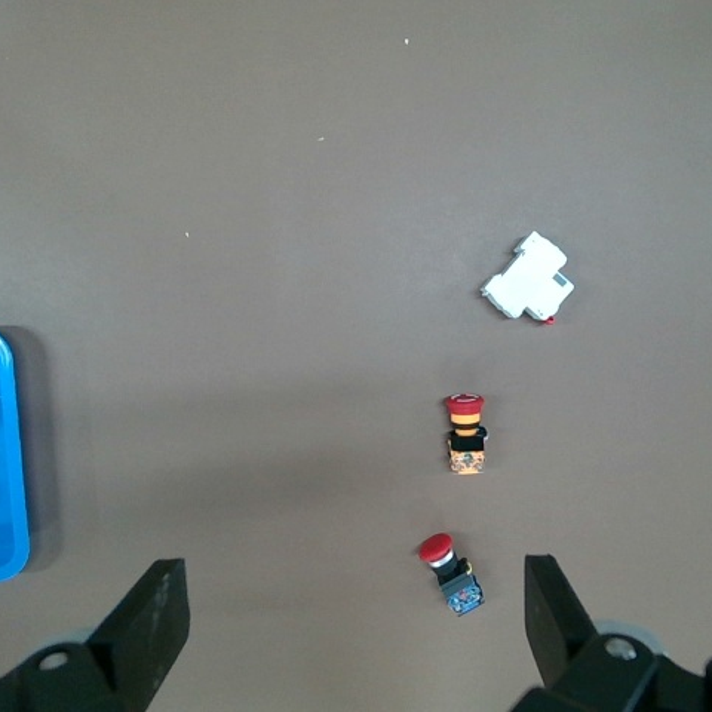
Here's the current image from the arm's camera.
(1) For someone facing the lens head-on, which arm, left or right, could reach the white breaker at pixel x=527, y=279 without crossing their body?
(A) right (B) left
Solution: B
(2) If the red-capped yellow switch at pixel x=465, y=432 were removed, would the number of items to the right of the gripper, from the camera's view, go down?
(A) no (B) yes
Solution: B
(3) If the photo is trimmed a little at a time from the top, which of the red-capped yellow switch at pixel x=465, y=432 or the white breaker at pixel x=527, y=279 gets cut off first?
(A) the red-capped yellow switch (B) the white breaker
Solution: B
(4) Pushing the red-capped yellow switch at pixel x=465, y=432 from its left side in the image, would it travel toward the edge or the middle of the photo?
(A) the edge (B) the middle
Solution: A
